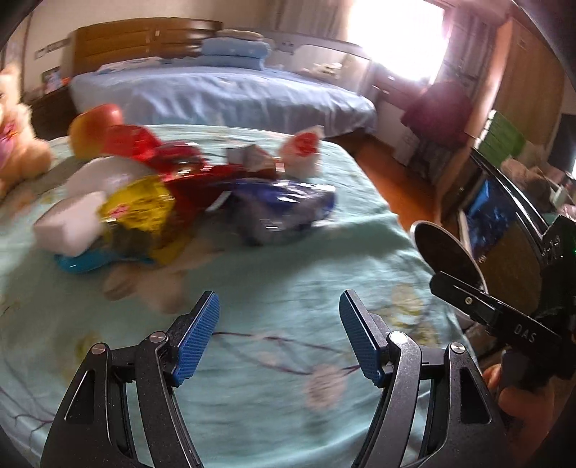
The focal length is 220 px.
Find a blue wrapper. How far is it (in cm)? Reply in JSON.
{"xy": [284, 209], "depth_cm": 16.8}
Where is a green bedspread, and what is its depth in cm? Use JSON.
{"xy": [288, 274], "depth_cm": 17.7}
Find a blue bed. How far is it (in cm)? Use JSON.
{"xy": [234, 94], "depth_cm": 50.7}
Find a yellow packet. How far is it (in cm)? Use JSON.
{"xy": [140, 212], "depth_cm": 12.8}
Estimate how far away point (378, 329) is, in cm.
8.0
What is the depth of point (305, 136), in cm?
25.6
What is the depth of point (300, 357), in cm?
13.1
